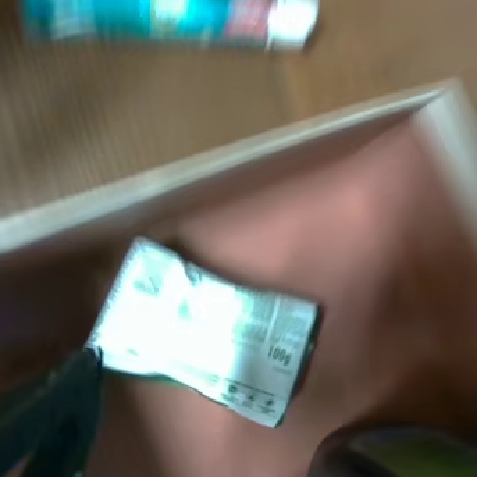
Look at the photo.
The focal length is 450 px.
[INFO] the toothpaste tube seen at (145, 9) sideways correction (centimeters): left by 7.4
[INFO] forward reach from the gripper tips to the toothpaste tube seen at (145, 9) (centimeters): 17.2
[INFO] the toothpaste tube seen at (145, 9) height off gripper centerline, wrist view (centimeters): up by 7.6
